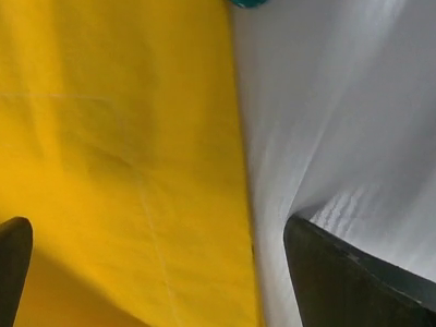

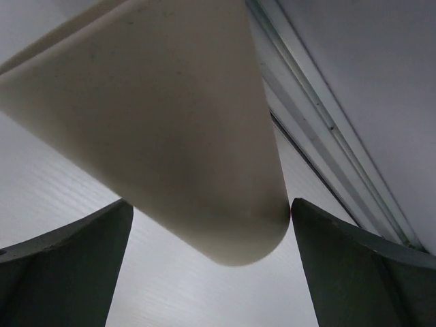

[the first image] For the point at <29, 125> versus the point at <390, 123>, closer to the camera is the point at <390, 123>.
